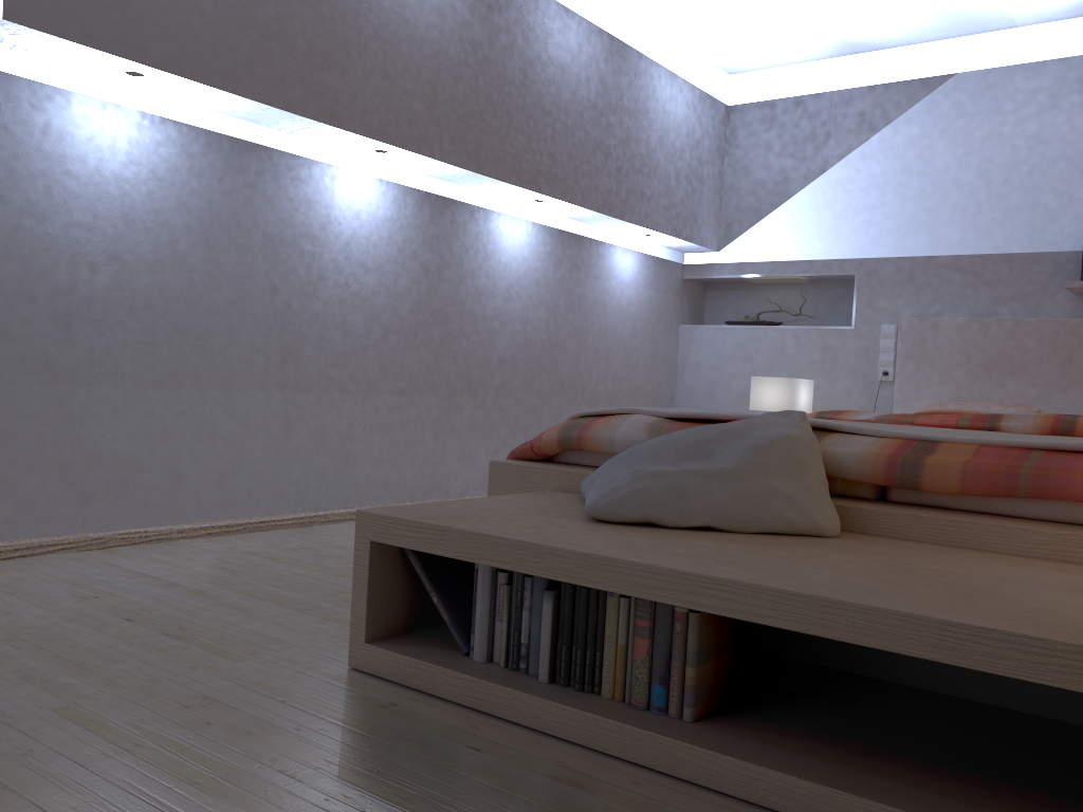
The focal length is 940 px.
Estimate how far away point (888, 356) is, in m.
4.773
